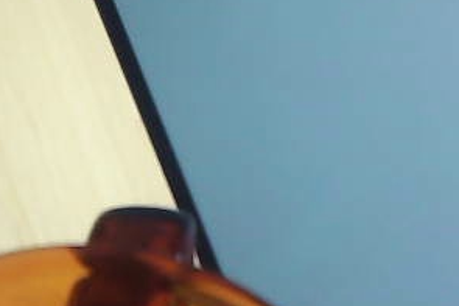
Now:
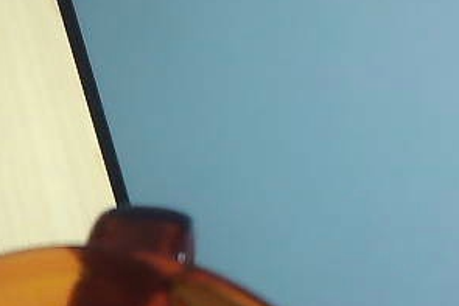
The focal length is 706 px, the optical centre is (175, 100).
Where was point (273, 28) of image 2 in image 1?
out of view
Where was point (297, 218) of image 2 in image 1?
[353, 177]
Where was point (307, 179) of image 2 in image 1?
[359, 137]
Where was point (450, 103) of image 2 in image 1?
out of view
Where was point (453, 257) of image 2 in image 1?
out of view
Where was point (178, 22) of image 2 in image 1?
out of view
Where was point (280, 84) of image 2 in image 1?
[323, 43]
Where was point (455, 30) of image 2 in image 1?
out of view
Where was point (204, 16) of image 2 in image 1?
out of view
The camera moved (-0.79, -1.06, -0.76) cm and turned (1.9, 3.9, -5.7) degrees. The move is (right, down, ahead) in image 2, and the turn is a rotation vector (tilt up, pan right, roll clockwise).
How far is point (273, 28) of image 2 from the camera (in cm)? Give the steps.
Same point in image 1: out of view, so can't triangulate
Depth by eye ≈ 170.5 cm
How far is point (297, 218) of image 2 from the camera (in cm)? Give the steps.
Same point in image 1: (353, 177)
Lens distortion: small
Corrected for the turn = (353, 177) rotated by (-1.9, -3.9, 5.7) degrees = (294, 214)
Shift in y = 214 − 218 = -4 px, too small to triangulate
Depth by eye ≈ 160.9 cm
